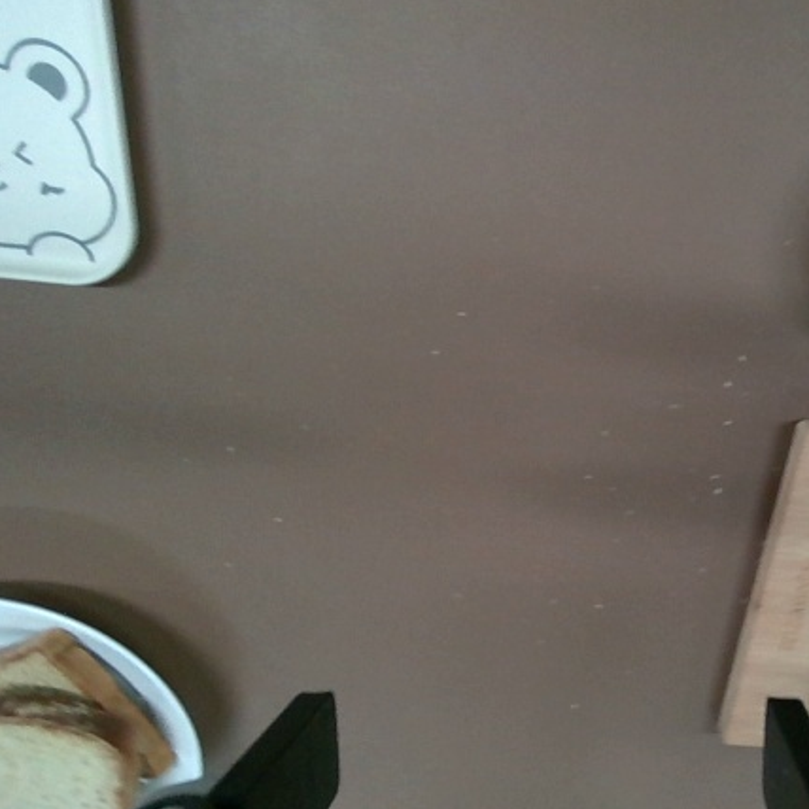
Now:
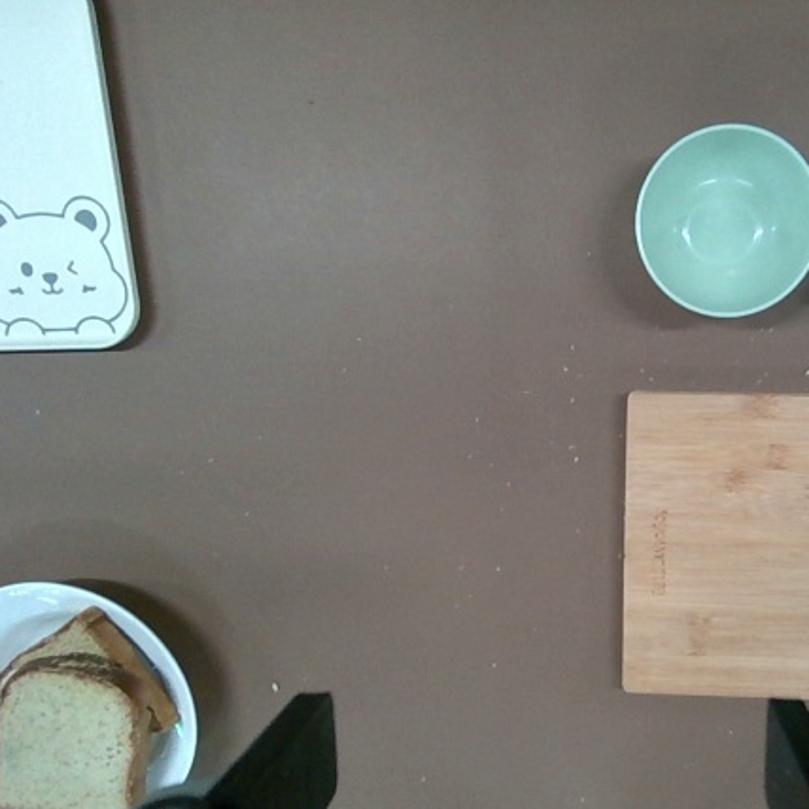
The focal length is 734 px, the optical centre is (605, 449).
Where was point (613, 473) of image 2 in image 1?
[758, 511]
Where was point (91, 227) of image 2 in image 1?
[57, 94]
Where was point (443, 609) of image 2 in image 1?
[522, 645]
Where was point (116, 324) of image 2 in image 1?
[96, 249]
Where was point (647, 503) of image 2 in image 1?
[798, 553]
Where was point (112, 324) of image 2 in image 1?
[89, 248]
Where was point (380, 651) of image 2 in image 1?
[437, 685]
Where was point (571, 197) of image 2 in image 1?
[782, 164]
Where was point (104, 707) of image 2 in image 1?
[82, 761]
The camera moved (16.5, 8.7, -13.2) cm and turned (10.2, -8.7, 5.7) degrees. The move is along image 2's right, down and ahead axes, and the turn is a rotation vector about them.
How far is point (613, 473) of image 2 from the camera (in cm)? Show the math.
Match in image 1: (758, 511)
Lens distortion: small
With the camera's turn undone = (758, 511) rotated by (-10.2, 8.7, -5.7) degrees = (899, 629)
Disparity in x = 899 − 613 = 286 px
Pixels from centre = 899 − 605 = 294 px
Depth = (focal length × move right − pixels from centre × move ahead) ÷ disparity = (734 × 16.5 − 294 × (-13.2)) ÷ 286 = (12111 − (-3880.8)) ÷ 286 = 15991.8 ÷ 286 = 55.9 cm
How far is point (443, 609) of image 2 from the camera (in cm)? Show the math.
Match in image 1: (522, 645)
Lens distortion: small
With the camera's turn undone = (522, 645) rotated by (-10.2, 8.7, -5.7) degrees = (660, 795)
Disparity in x = 660 − 443 = 217 px
Pixels from centre = 660 − 605 = 55 px
Depth = (focal length × move right − pixels from centre × move ahead) ÷ disparity = (734 × 16.5 − 55 × (-13.2)) ÷ 217 = (12111 − (-726)) ÷ 217 = 12837 ÷ 217 = 59.2 cm
